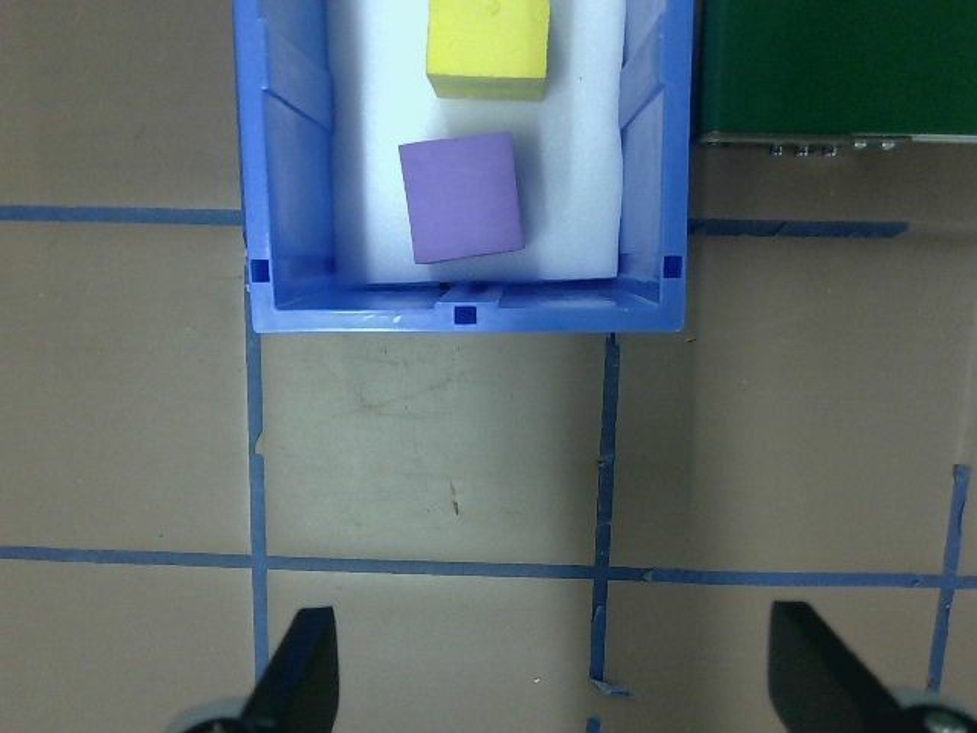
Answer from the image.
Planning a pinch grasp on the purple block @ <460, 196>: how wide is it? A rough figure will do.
The purple block @ <460, 196>: about 6 centimetres.
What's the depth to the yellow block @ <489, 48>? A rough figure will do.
Its depth is about 35 centimetres.
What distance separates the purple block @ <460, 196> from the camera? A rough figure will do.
I'd estimate 36 centimetres.
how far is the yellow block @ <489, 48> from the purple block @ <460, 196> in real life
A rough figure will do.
Approximately 7 centimetres.
